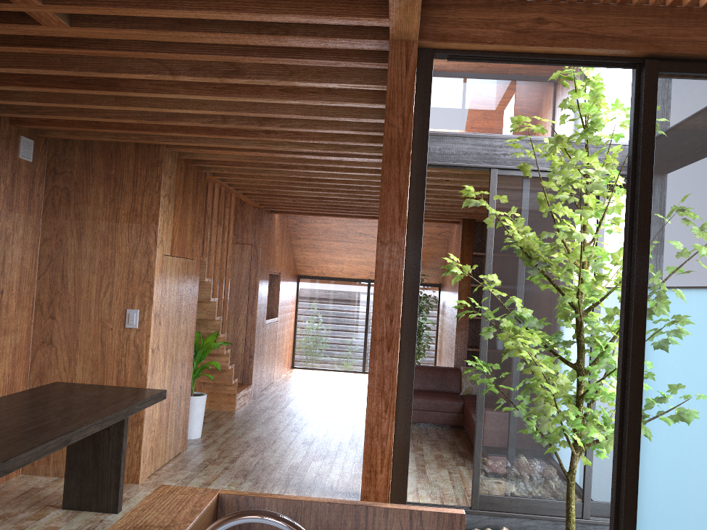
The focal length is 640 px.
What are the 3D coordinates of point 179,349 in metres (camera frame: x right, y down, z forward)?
(-1.35, 0.65, 4.99)

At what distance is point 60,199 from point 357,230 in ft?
18.0

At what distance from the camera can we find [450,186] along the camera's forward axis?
17.9ft

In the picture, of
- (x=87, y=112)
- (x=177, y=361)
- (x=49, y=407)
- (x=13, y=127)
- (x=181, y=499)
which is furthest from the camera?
(x=177, y=361)

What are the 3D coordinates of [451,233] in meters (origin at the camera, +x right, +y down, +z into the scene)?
(1.39, -0.44, 9.12)

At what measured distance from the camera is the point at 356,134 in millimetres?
3897

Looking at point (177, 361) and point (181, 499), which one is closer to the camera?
point (181, 499)

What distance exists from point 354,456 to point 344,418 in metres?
1.51

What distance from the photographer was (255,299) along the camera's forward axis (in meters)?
7.73

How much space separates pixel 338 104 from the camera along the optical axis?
3.10m

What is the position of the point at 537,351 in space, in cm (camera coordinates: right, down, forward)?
(76, 36, 265)

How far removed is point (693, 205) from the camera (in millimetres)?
2201

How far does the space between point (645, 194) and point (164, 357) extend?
354 cm

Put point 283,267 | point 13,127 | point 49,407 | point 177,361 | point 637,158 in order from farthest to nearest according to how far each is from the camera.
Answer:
point 283,267 > point 177,361 > point 13,127 > point 49,407 > point 637,158

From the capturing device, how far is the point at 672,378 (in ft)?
7.16

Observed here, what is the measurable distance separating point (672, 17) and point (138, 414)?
3834mm

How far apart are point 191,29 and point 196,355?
12.5 feet

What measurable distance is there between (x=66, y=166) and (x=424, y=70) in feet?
10.2

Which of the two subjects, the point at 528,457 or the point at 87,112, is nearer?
the point at 87,112

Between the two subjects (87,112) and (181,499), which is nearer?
(181,499)

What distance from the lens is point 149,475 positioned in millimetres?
4517

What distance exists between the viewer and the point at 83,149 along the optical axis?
176 inches

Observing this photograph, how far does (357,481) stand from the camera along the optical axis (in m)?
4.70
